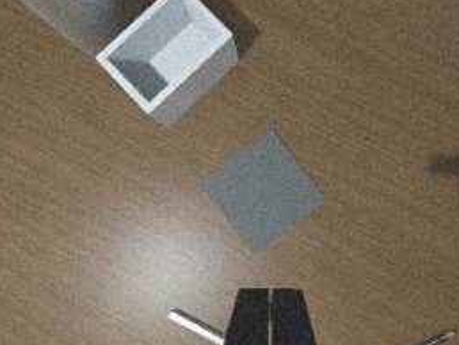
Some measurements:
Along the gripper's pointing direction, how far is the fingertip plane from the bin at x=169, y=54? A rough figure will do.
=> 27 centimeters ahead.
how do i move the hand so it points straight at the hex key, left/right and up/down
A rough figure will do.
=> About 7 centimeters left and 15 centimeters down.
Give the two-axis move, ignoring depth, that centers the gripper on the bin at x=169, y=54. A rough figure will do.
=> The move is 10 centimeters left and 9 centimeters up.
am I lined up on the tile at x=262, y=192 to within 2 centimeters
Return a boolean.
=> False
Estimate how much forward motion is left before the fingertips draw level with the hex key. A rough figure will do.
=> 17 centimeters in the pointing direction.
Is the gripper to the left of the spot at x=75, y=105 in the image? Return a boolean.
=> False
